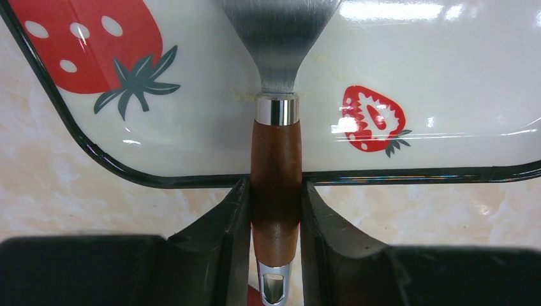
<question>What's the depth of pixel (20, 45) in this frame?
A) 3.2 centimetres
B) 12.1 centimetres
C) 6.2 centimetres</question>
<answer>B) 12.1 centimetres</answer>
<question>How far is pixel (446, 233) from me, looking through this camera?
A) 18.9 centimetres
B) 8.8 centimetres</question>
<answer>A) 18.9 centimetres</answer>
<question>Are the camera and pixel (433, 176) separated by more than 6 centimetres?
A) Yes
B) No</question>
<answer>A) Yes</answer>
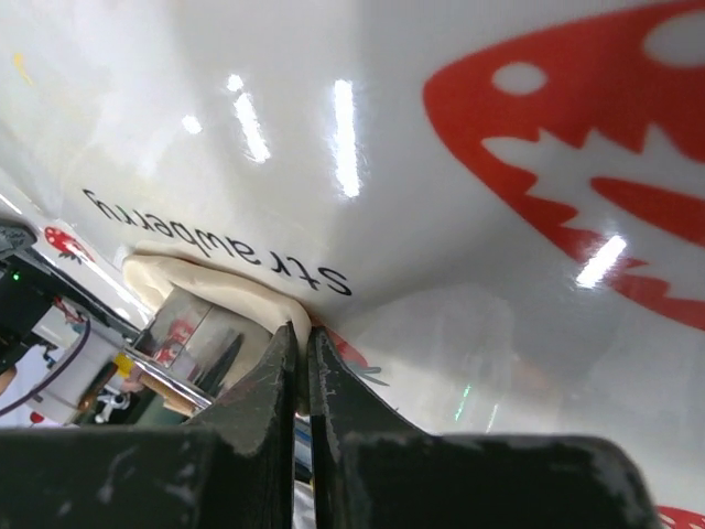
<question>What's the depth of pixel (687, 299) in this frame?
A) 11.7 centimetres
B) 6.9 centimetres
C) 19.9 centimetres</question>
<answer>B) 6.9 centimetres</answer>
<question>How far is pixel (243, 29) from me, looking through this camera?
A) 4.3 centimetres
B) 15.8 centimetres
C) 10.2 centimetres
D) 6.6 centimetres</question>
<answer>D) 6.6 centimetres</answer>
<question>Are the camera and pixel (415, 248) separated by more than 20 centimetres?
A) Yes
B) No</question>
<answer>B) No</answer>
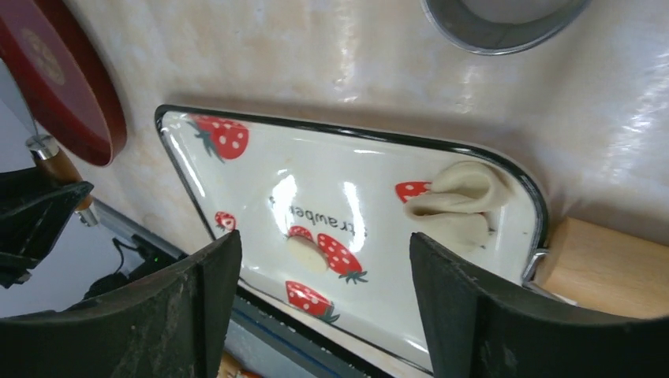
<question>What's the depth of pixel (191, 104) in this frame?
A) 14.8 centimetres
B) 6.8 centimetres
C) 32.3 centimetres</question>
<answer>C) 32.3 centimetres</answer>
<question>How far is pixel (449, 68) from me, looking through this camera?
A) 8.2 centimetres
B) 17.5 centimetres</question>
<answer>B) 17.5 centimetres</answer>
<question>Are the camera and pixel (319, 33) separated by more than 30 centimetres?
A) Yes
B) No</question>
<answer>B) No</answer>
